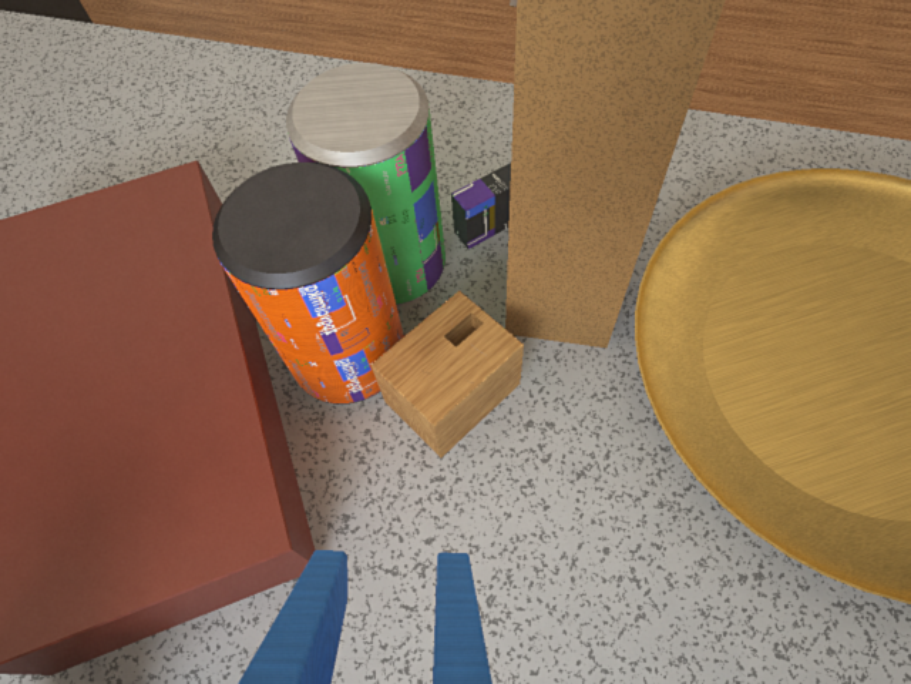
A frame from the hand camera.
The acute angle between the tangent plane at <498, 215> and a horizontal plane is 90 degrees.
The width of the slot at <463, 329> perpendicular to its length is 0.9 cm.
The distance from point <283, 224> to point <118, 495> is 14.3 cm.
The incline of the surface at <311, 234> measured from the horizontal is 0 degrees.
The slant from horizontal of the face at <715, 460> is 21 degrees.
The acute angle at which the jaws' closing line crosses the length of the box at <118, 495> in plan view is 68 degrees.
